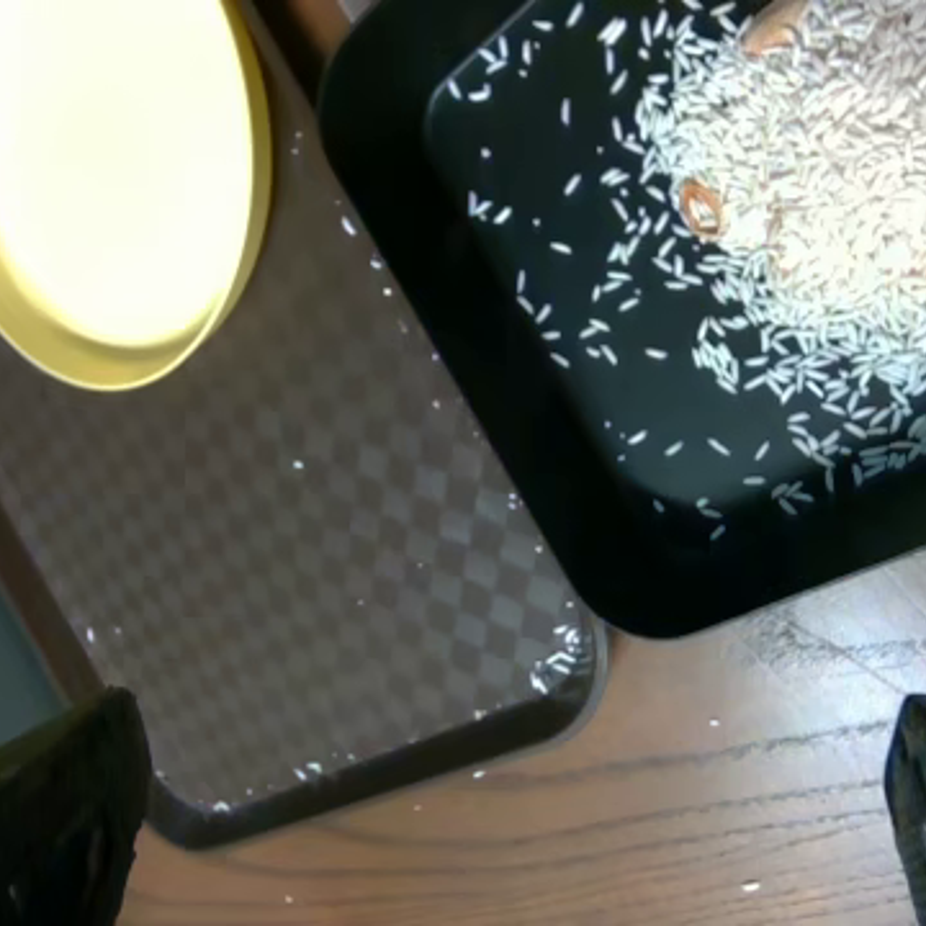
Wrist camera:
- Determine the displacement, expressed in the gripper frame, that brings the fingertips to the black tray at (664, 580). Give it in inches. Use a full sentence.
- Measured from the fingertips in the gripper frame, the black tray at (664, 580) lies 1.8 in right, 2.6 in down and 5.6 in forward.
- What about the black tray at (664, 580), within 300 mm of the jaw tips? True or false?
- True
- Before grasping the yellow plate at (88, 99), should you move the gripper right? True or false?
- False
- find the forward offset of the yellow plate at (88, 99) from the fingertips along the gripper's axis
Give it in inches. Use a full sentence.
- The forward offset of the yellow plate at (88, 99) from the gripper's fingertips along the gripper's axis is 10.8 in.
